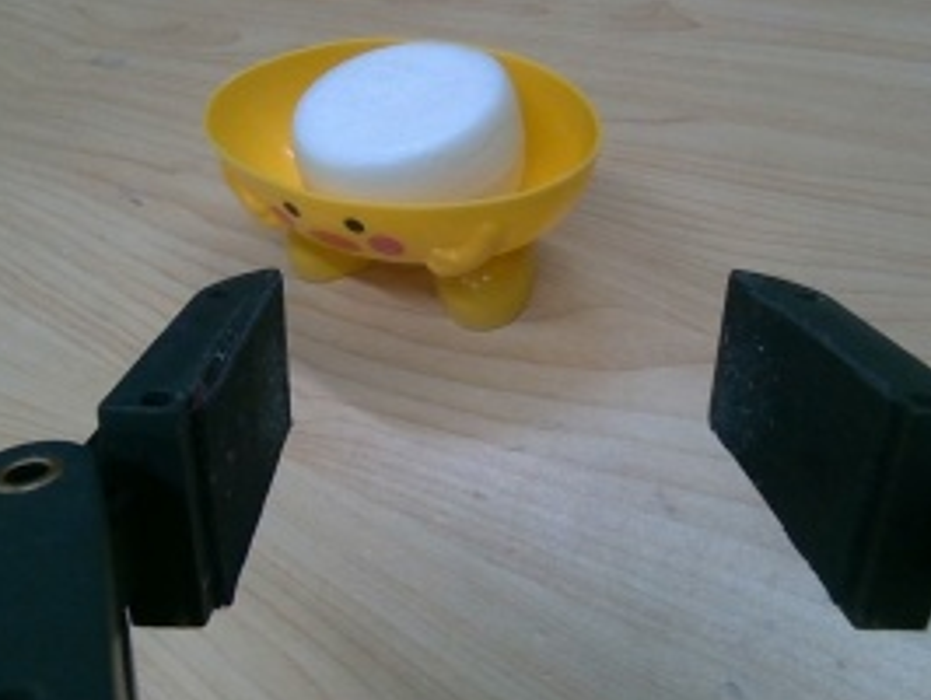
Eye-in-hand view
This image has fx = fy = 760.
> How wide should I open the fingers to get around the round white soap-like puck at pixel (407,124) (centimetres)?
~6.2 cm
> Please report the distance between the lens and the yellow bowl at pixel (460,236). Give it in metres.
~0.197 m
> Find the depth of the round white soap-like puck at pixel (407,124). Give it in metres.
~0.201 m
